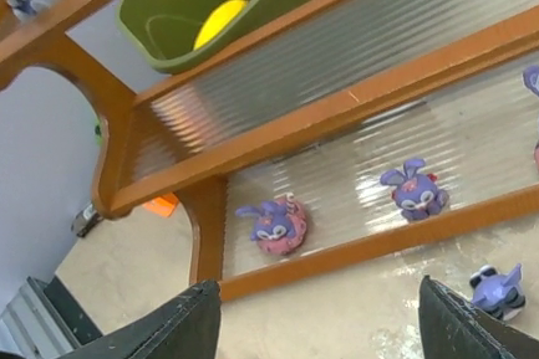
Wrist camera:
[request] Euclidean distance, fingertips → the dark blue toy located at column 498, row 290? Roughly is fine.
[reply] I estimate 25 centimetres.
